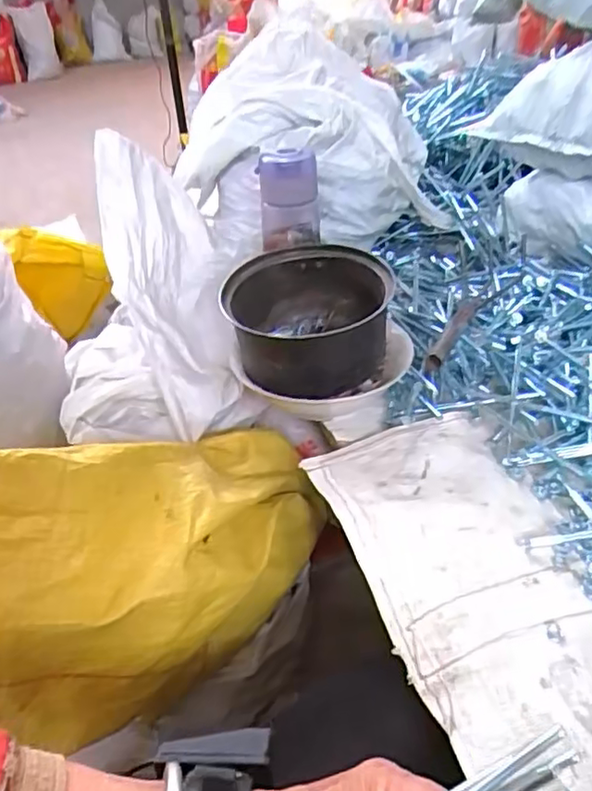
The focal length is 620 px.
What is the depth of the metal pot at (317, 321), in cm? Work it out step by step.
Endpoints: (218, 296), (393, 296)
Real size: about 18.3 cm
Apparent size = 393 - 218 = 175 px
Distance from the camera = focal length * real size / apparent size = 620 * 18.3 / 175 = 64.8 cm
